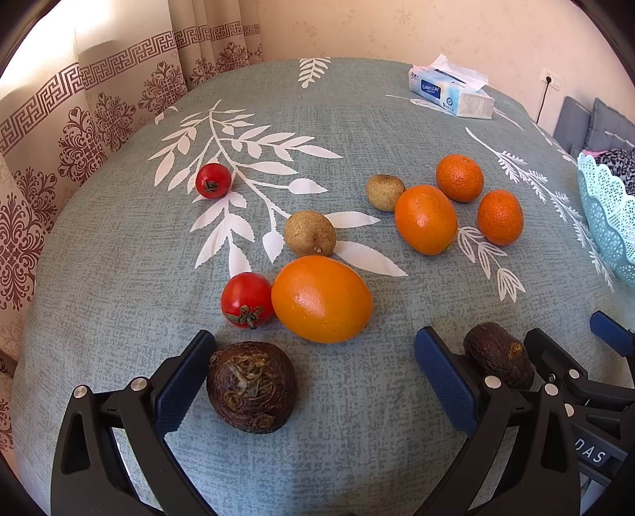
Estimate depth: the spot at pixel (170,267). Reply in plain English. Answer: From where the picture was taken, the spot at pixel (170,267) is about 5.4 inches away.
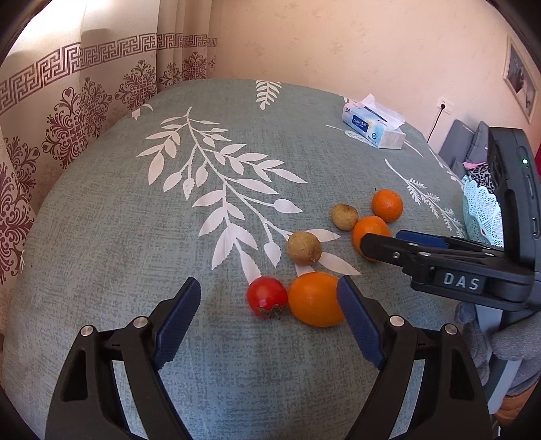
Estimate depth: the spot at pixel (408,121). Reply in plain English. Answer: From where the picture was taken, the spot at pixel (408,121) is about 41.1 inches away.
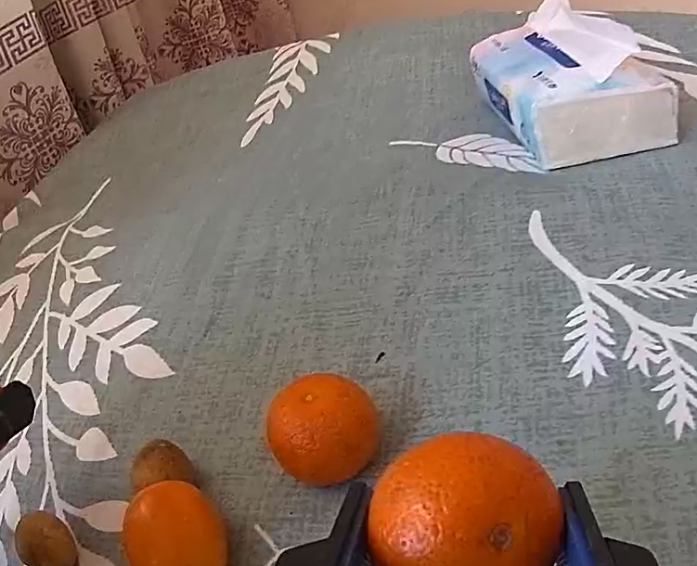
Estimate depth: the spot at pixel (101,562). Reply in plain English. Answer: From where the picture was taken, the spot at pixel (101,562) is about 7.7 inches away.
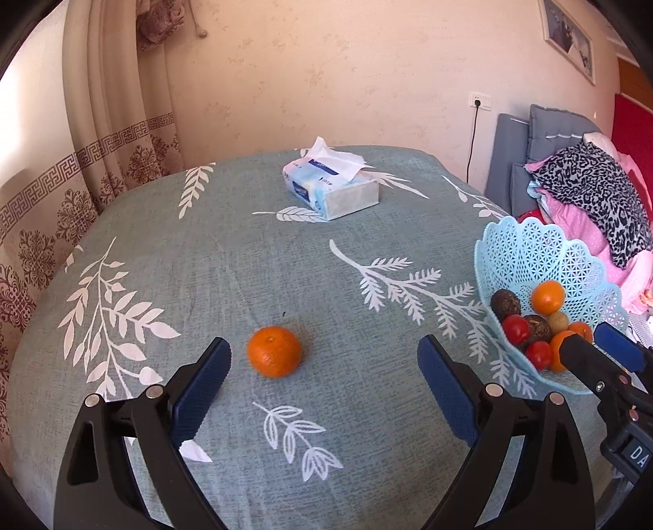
Estimate depth: the spot at pixel (376,380). Reply in plain English. Answer: From where the picture was taken, the spot at pixel (376,380) is about 6.9 inches away.
